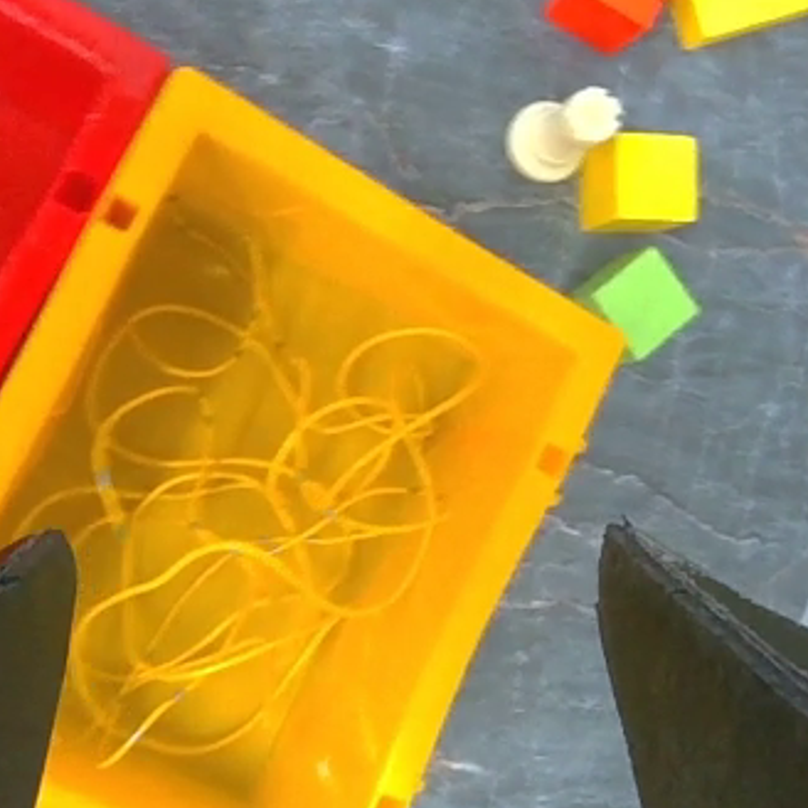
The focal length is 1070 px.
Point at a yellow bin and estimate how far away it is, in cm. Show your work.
Location: (390, 205)
Opposite edges: (1, 397), (474, 651)
Size in the image = √((474 - 1)² + (651 - 397)²) = 537 px
True size ≈ 11.7 cm
Distance from the camera = focal length · true size / size in the image = 1070 · 11.7 / 537 = 23.3 cm
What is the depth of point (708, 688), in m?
0.107
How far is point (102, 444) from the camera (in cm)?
29.3
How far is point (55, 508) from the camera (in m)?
0.291
